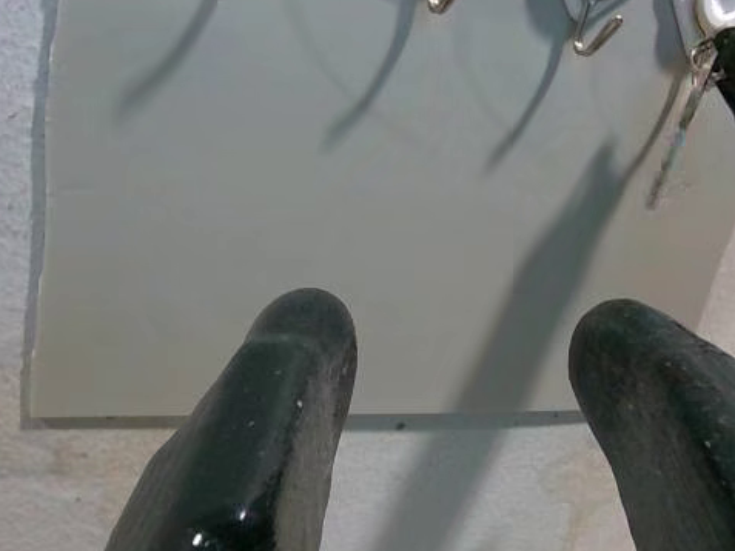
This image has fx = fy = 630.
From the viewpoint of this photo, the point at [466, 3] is 21.4 centimetres away.
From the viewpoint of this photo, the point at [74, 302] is 21.3 centimetres away.
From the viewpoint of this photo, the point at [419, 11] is 21.1 centimetres away.
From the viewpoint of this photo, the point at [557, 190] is 25.2 centimetres away.
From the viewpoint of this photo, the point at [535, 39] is 22.5 centimetres away.
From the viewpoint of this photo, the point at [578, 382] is 10.1 centimetres away.
